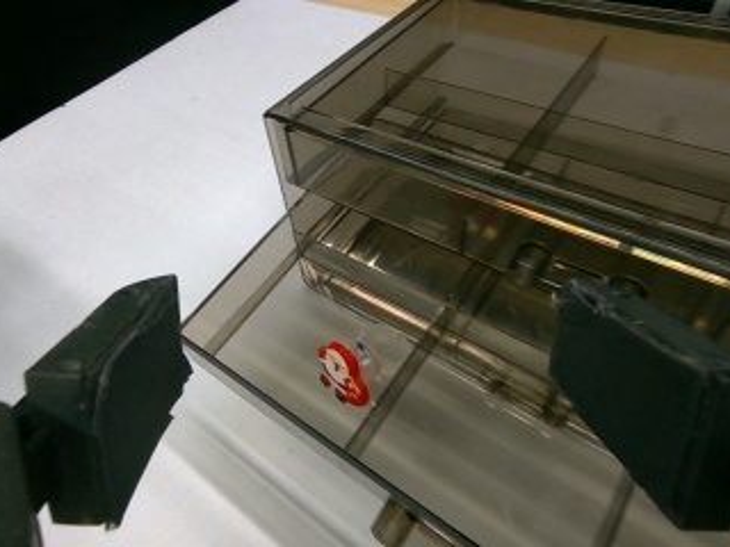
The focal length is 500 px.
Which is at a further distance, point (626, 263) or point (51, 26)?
point (51, 26)

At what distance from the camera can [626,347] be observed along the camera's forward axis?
81mm

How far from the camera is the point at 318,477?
19.7 centimetres

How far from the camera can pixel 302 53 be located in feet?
1.374

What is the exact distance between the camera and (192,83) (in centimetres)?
40.4

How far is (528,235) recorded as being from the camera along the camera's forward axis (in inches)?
5.75

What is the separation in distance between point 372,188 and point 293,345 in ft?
0.321

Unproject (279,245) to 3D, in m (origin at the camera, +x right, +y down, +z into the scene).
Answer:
(-0.036, -0.012, 0.203)

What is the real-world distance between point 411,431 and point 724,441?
148 mm

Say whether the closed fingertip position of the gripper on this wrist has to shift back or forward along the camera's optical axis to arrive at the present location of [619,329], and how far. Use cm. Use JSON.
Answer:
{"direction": "back", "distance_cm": 3.0}

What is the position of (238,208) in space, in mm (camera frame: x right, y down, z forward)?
(-79, -40, 302)

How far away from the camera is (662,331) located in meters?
0.078

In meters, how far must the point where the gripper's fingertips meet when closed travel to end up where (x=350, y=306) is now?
0.134

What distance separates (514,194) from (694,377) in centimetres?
8.1

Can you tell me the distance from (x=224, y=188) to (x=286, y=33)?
0.212 m

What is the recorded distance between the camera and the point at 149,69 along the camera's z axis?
42.6 cm

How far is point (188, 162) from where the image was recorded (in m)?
0.335

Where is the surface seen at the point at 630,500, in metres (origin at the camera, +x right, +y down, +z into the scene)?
(0.095, 0.082, 0.187)

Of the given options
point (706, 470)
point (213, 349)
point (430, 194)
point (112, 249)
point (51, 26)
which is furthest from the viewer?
point (51, 26)

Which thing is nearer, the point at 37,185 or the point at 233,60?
the point at 37,185

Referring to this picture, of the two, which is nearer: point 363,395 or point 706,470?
point 706,470

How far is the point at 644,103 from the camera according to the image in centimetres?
21.7

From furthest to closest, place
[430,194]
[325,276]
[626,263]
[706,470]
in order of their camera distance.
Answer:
[325,276] > [430,194] > [626,263] > [706,470]

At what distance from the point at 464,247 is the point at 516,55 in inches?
4.88

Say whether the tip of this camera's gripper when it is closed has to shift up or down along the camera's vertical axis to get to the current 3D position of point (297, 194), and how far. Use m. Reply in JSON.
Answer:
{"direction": "up", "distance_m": 0.039}

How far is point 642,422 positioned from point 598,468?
0.441 ft

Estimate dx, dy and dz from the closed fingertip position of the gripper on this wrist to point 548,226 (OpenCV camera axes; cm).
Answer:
(5.1, -1.9, 2.8)
